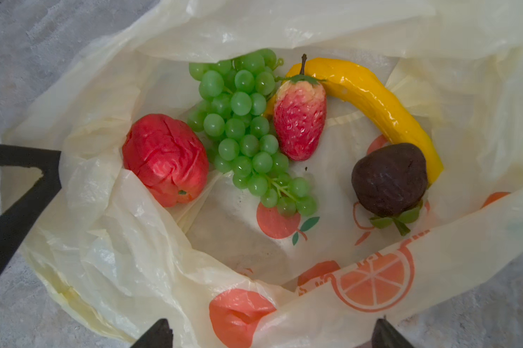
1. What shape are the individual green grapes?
They are small and round, like little balls.
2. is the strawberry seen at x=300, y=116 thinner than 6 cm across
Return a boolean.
true
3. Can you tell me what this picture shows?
Several pieces of what looks like artificial fruit lie in an open, pale plastic bag with fruit designs printed on it, resting on a grey surface.
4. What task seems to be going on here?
Bagging or unbagging toy fruit
